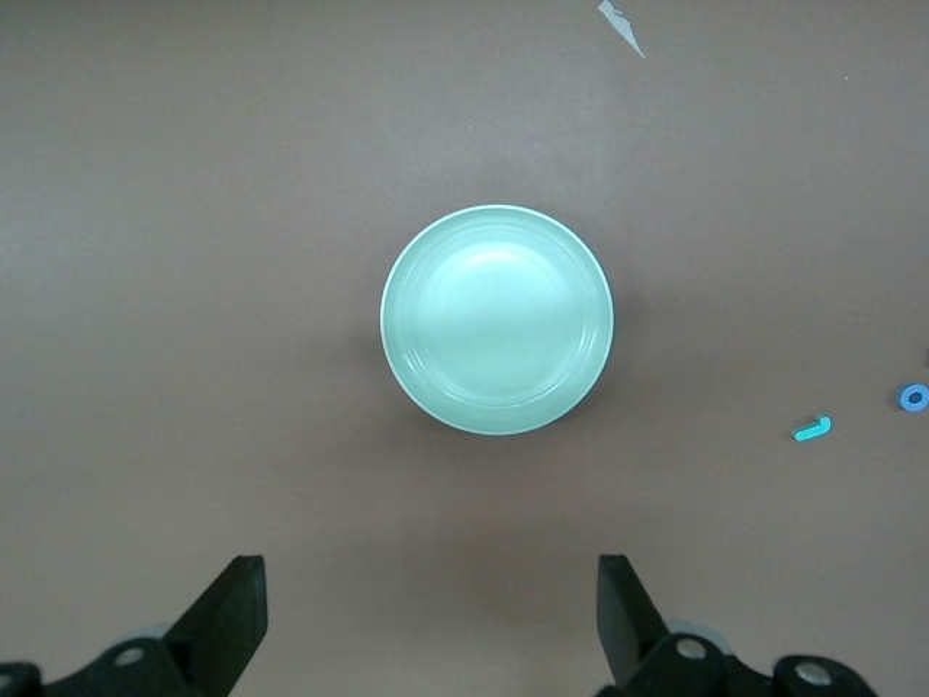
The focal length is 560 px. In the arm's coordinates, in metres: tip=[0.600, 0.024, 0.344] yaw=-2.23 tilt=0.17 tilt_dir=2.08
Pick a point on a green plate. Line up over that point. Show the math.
Green plate: pixel (498, 321)
Where the gripper would land: (483, 329)
Offset right in the image: about 0.013 m
Offset up in the image: about 0.008 m
Image right, in the arm's axes = (cos(yaw), sin(yaw)) = (cos(-2.23), sin(-2.23)) = (-0.612, -0.790)
Image up, in the arm's axes = (-sin(yaw), cos(yaw)) = (0.790, -0.612)
Move = offset right * image right + offset up * image up = 0.013 * (-0.612, -0.790) + 0.008 * (0.790, -0.612) = (-0.002, -0.015) m
Goal = tip + move = (0.600, 0.024) + (-0.002, -0.015) = (0.598, 0.009) m
Distance to move = sqrt((-0.002)^2 + (-0.015)^2) = 0.015 m
Lined up before moving (within 0.02 m)? 0.015 < 0.02, so yes
